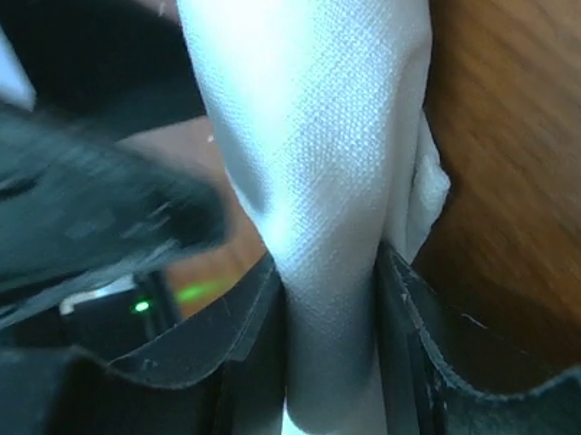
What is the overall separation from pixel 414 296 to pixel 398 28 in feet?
0.164

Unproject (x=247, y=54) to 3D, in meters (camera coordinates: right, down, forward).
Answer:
(-0.008, -0.031, 0.106)

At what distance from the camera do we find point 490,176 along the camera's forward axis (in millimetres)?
114

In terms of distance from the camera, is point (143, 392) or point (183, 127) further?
point (183, 127)

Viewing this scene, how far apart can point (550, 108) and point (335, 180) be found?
1.64 inches

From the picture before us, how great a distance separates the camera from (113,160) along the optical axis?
0.098 metres

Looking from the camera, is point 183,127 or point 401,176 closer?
point 401,176

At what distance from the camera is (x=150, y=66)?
0.182 metres

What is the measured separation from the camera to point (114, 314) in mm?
451

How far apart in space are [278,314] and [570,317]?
0.056 meters

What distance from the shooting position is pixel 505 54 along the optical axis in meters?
0.104

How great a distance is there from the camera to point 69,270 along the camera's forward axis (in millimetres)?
108

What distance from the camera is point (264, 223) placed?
118mm

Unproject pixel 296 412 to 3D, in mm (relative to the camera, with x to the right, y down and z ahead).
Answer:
(2, 44, 130)

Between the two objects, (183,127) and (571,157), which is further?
(183,127)

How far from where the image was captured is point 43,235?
4.11 inches

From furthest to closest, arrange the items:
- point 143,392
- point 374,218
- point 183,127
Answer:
point 183,127
point 374,218
point 143,392

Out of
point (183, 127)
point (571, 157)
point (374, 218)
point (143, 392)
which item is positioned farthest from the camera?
point (183, 127)

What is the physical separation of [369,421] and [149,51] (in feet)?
0.414

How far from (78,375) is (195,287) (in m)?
0.353

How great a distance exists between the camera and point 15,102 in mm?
98

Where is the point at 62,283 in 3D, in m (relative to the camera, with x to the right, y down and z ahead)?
(-0.042, 0.012, 0.109)
